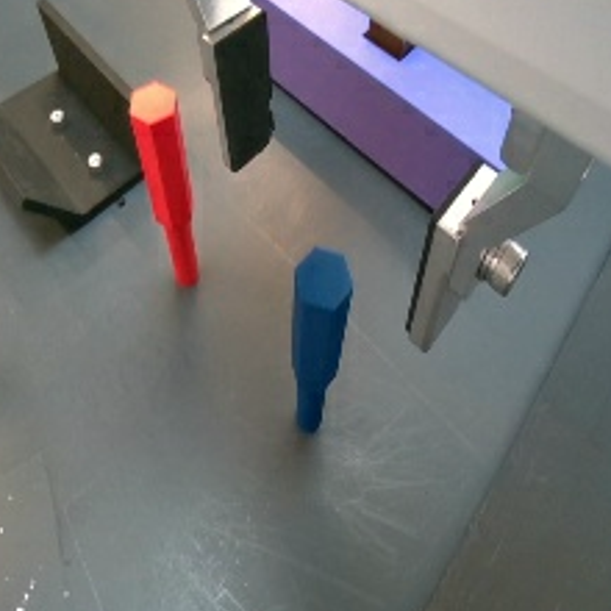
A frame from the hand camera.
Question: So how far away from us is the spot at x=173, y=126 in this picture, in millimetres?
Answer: ~202 millimetres

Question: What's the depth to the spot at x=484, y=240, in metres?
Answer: ~0.105 metres

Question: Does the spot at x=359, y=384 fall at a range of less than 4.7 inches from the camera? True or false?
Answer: False

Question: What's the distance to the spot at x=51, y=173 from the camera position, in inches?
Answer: ~12.0 inches

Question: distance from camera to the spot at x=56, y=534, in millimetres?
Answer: ~212 millimetres

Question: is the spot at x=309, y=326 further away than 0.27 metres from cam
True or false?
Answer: False

